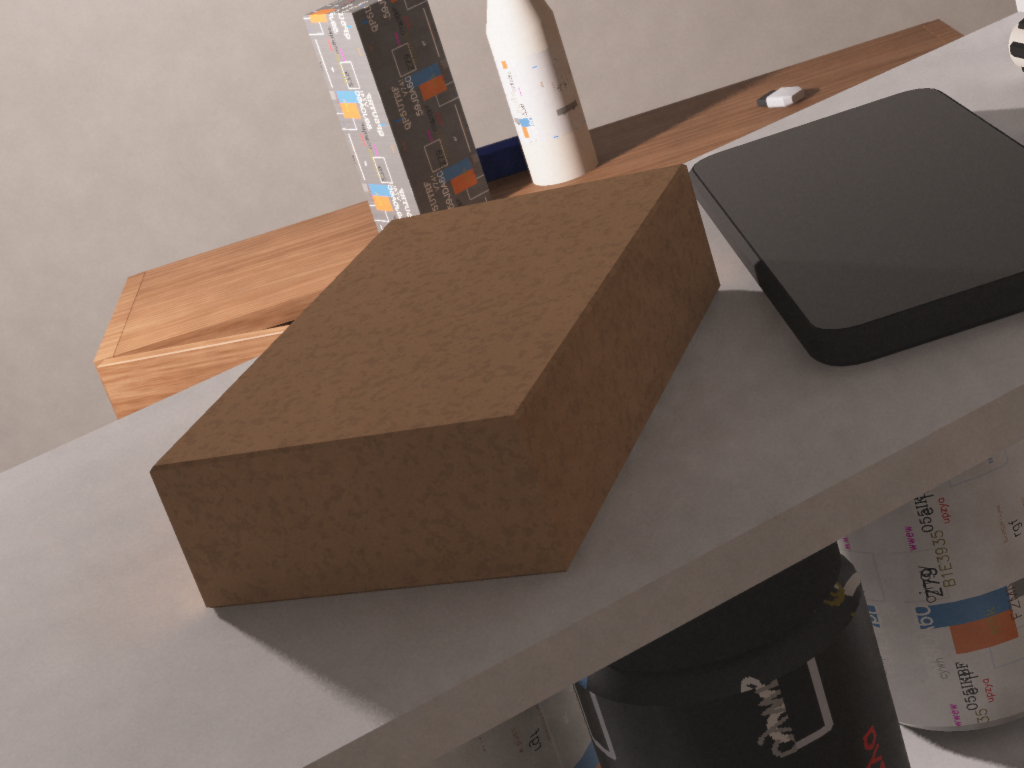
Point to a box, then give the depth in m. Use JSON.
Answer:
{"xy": [447, 398], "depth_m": 0.344}

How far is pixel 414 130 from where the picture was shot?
1578 mm

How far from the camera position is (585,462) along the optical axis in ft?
1.157

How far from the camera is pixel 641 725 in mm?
386

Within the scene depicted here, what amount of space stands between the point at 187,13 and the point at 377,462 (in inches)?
97.76

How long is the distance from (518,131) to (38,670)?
130.2 centimetres

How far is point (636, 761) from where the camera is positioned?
15.45 inches

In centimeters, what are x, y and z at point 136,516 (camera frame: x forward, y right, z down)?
(42.6, -8.5, 3.0)

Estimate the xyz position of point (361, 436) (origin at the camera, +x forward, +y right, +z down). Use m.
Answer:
(0.340, -0.027, 0.009)

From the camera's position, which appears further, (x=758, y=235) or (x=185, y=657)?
(x=758, y=235)

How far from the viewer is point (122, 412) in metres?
1.573

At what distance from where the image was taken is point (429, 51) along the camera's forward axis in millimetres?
1577

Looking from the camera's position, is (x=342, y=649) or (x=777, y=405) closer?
(x=342, y=649)

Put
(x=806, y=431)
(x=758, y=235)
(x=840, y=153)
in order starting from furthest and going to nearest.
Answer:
1. (x=840, y=153)
2. (x=758, y=235)
3. (x=806, y=431)

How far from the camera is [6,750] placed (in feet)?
1.122

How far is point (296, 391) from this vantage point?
0.372 meters

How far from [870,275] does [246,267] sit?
1.333 m

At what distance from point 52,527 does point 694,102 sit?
4.482 feet
